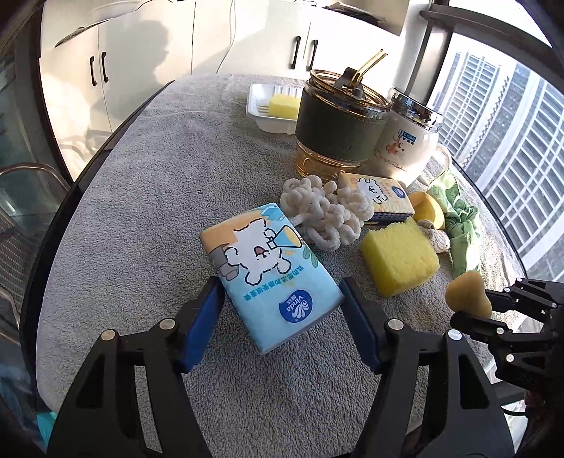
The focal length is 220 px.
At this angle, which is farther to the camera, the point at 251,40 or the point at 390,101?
the point at 251,40

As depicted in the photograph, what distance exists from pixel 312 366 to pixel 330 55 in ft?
2.79

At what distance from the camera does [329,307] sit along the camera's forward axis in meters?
0.10

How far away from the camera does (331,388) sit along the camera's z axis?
0.11m

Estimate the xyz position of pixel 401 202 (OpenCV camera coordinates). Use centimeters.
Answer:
(12.3, -2.3, 19.6)

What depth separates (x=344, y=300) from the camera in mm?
103

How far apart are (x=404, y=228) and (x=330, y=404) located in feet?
0.51

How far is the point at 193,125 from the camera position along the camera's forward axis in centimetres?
28.1

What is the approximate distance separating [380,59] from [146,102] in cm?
45.9

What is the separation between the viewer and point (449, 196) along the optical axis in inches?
8.17

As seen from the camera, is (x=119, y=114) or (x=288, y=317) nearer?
(x=288, y=317)

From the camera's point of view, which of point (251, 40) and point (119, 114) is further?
point (119, 114)

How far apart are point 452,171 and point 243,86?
53.1 centimetres

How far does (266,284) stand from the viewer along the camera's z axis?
102 millimetres

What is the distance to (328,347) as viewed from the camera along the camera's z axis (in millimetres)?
129

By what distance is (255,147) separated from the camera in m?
0.26

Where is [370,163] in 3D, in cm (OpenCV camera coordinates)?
(10.7, -7.3, 23.5)
